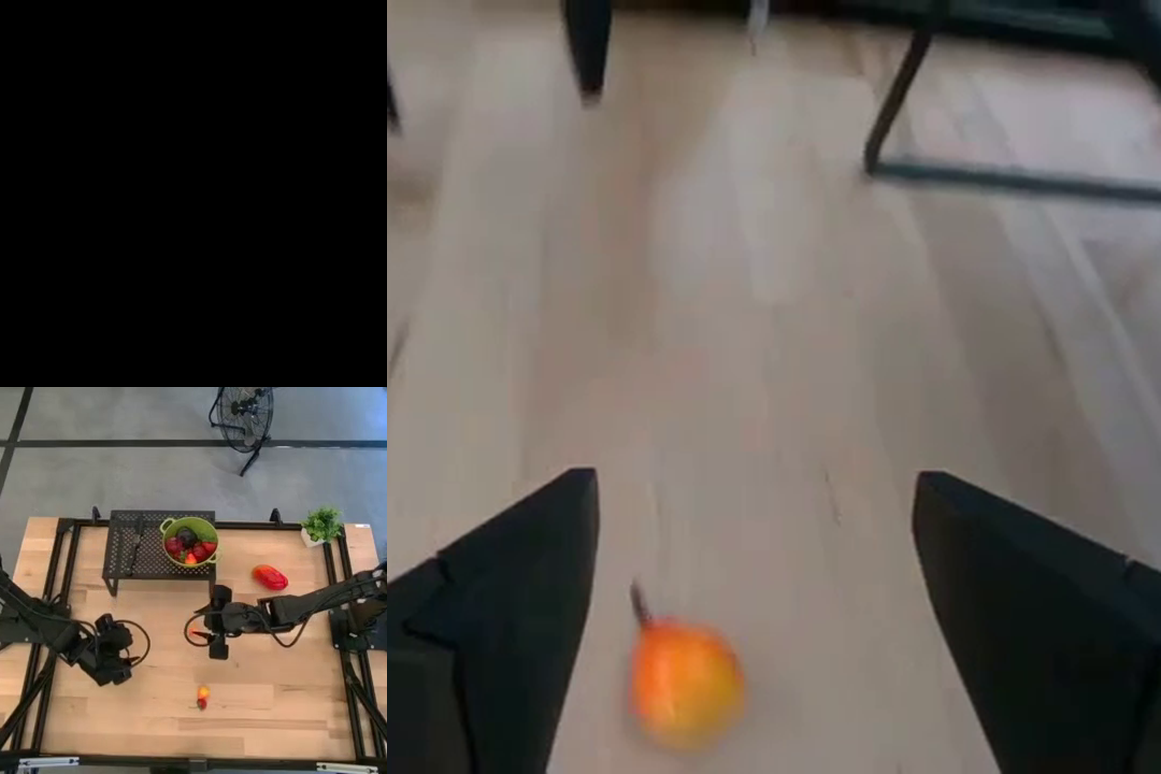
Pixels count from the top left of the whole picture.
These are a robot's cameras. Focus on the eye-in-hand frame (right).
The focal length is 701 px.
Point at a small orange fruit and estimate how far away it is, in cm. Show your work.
Position in the image: (685, 678)
Edge pixels: (631, 665), (738, 667)
Size in pixels = √((738 − 631)² + (667 − 665)²) = 107 px
Real size ≈ 3.1 cm
Distance = focal length × real size ÷ size in pixels = 701 × 3.1 ÷ 107 = 20.3 cm
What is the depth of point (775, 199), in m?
0.35
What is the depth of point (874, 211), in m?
0.36
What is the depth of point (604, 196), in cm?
33.0
